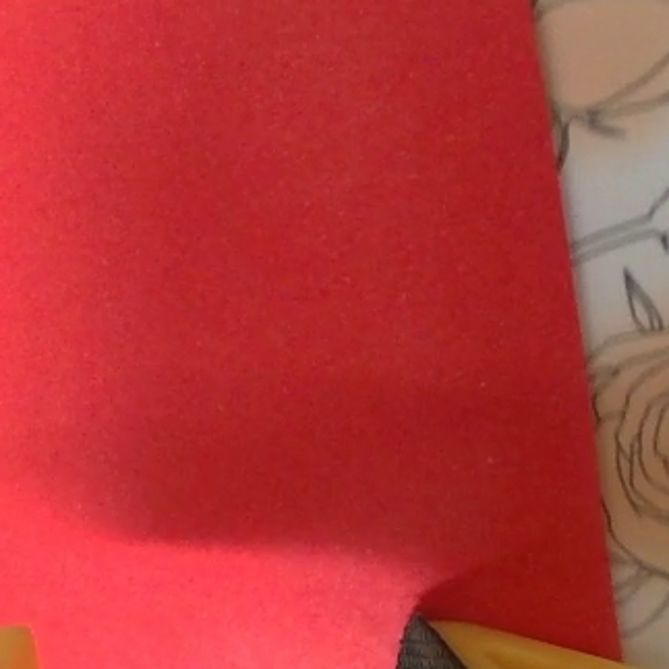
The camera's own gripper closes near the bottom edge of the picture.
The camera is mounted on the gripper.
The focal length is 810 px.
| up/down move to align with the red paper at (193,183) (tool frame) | up by 0.051 metres |
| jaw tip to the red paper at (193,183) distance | 0.054 metres |
